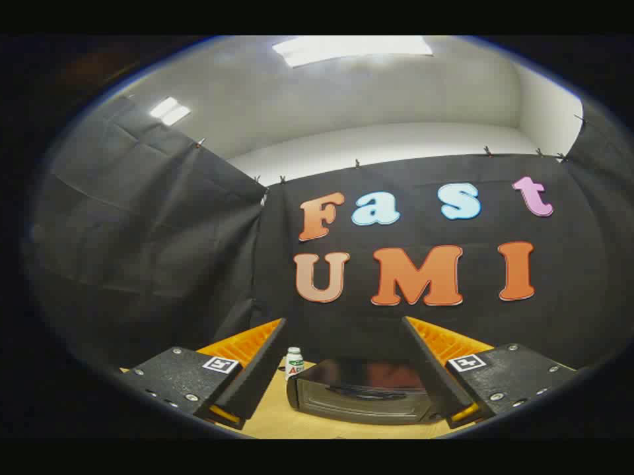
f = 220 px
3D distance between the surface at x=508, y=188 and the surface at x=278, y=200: 49 inches.
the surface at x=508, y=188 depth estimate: 24 inches.
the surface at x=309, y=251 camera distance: 42 inches.
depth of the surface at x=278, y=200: 51 inches.
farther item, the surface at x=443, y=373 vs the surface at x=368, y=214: The surface at x=368, y=214.
